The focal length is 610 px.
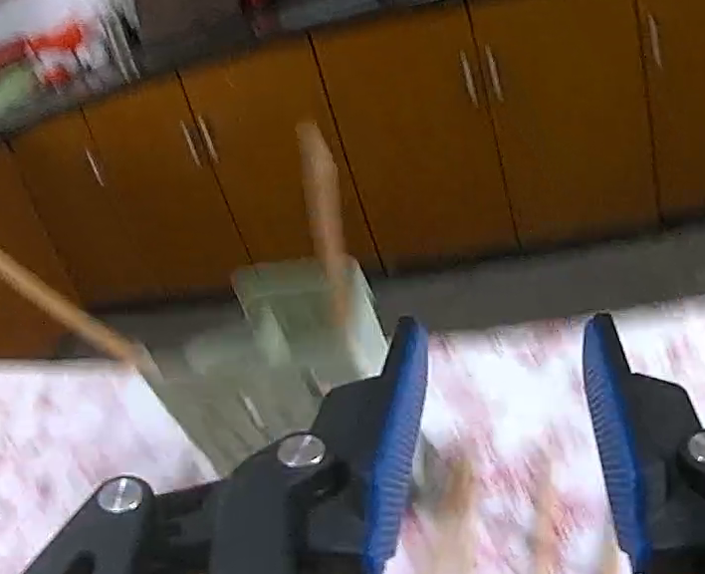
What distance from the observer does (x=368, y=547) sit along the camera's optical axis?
0.075 meters

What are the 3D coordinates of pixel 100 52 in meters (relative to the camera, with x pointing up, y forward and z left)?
(0.784, 1.979, 0.959)

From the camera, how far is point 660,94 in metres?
1.208

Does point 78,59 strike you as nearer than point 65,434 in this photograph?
No

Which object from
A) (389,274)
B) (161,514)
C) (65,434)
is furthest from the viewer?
(389,274)

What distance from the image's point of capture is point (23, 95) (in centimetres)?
195.8

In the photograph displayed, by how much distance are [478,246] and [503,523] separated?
4.226ft

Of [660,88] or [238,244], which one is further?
[238,244]

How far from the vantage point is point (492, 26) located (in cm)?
121.4

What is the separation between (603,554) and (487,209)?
127.5cm

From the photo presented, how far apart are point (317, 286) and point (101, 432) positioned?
0.302 m

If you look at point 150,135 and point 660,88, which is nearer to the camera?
point 660,88

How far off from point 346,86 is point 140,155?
63.8cm

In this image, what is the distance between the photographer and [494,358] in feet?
1.439

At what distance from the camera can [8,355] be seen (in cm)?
167.0

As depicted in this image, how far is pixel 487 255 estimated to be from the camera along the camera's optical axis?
161.9 centimetres

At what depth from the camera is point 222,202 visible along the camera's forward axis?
164.3 cm

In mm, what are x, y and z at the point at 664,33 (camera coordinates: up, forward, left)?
(549, 1124, -669)

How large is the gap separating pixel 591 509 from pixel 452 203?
124.4 centimetres

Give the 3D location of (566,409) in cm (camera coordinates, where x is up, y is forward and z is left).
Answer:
(-8.3, 37.7, -13.5)

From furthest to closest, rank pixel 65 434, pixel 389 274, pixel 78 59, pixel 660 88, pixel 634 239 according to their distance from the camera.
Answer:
pixel 78 59
pixel 389 274
pixel 634 239
pixel 660 88
pixel 65 434

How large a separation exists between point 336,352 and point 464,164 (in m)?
1.222

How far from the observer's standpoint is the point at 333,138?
146.4 cm
